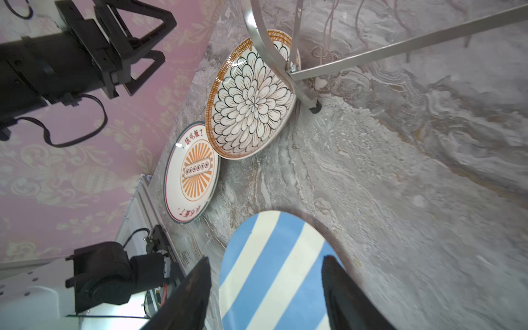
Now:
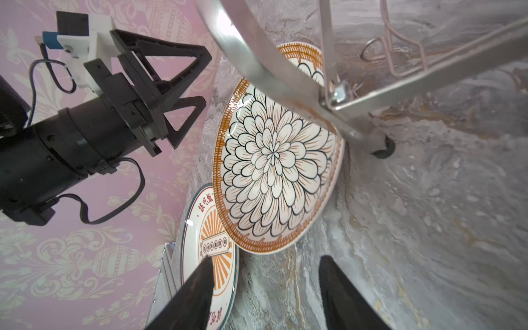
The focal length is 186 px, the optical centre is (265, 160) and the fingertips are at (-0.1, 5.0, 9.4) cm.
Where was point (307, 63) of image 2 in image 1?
[286, 47]
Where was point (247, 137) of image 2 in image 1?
[236, 90]
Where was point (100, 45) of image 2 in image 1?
out of view
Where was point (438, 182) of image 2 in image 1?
[333, 126]
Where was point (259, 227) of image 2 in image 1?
[237, 149]
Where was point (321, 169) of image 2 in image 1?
[282, 115]
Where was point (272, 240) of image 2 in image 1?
[245, 153]
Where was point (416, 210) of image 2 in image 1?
[322, 139]
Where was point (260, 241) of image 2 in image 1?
[237, 154]
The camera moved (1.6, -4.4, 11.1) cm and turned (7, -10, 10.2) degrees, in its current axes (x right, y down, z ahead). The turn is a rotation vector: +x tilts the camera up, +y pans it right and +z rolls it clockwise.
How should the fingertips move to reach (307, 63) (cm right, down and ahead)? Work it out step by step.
In image 1: (286, 47)
Lens distortion: small
With the camera's turn undone = (286, 47) rotated by (-7, 10, -10.2) degrees = (299, 69)
Parallax in x = 299 − 307 = -8 px, too small to triangulate
Depth by eye ≈ 17.8 cm
Right of the camera ≈ 4.0 cm
Down from the camera ≈ -8.8 cm
From the fingertips = (right, down, depth) − fingertips = (4.0, -8.8, 17.8) − (-0.1, 5.0, 9.4) = (4.1, -13.8, 8.4) cm
Would the fingertips close on that exact spot? no
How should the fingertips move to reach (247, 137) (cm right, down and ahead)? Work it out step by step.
In image 1: (236, 90)
Lens distortion: small, but non-square pixels can throw off triangulation
Depth by eye ≈ 27.5 cm
Right of the camera = (x − centre x) × depth / focal length = (247 − 265) × 27.5 / 186 = -2.7 cm
Down from the camera = (y − centre y) × depth / focal length = (137 − 160) × 27.5 / 186 = -3.4 cm
From the fingertips = (right, down, depth) − fingertips = (-2.7, -3.4, 27.5) − (-0.1, 5.0, 9.4) = (-2.6, -8.4, 18.1) cm
Would the fingertips close on that exact spot? no
